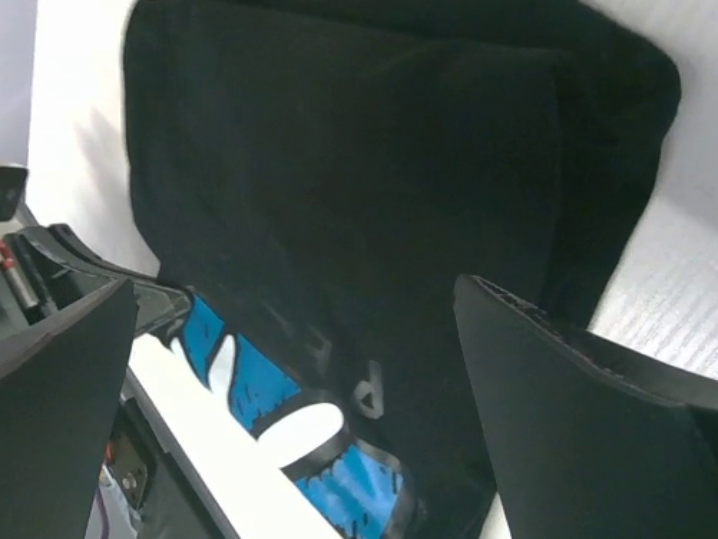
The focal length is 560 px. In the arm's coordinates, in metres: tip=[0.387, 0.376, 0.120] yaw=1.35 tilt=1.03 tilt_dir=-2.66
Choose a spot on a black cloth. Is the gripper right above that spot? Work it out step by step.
Black cloth: at (347, 144)
Where the gripper would land: (448, 249)
Gap right in the image ≈ -0.045 m
Gap up in the image ≈ 0.036 m
Image right, in the arm's axes = (cos(yaw), sin(yaw)) = (cos(1.35), sin(1.35)) = (0.219, 0.976)
Image up, in the arm's axes = (-sin(yaw), cos(yaw)) = (-0.976, 0.219)
Move = gap right × image right + gap up × image up = -0.045 × (0.219, 0.976) + 0.036 × (-0.976, 0.219) = (-0.045, -0.036) m
New position = tip + move = (0.387, 0.376) + (-0.045, -0.036) = (0.342, 0.340) m
Length of the move = √((-0.045)² + (-0.036)²) = 0.058 m
Lined up (within 0.02 m)? 0.058 ≥ 0.02, so no
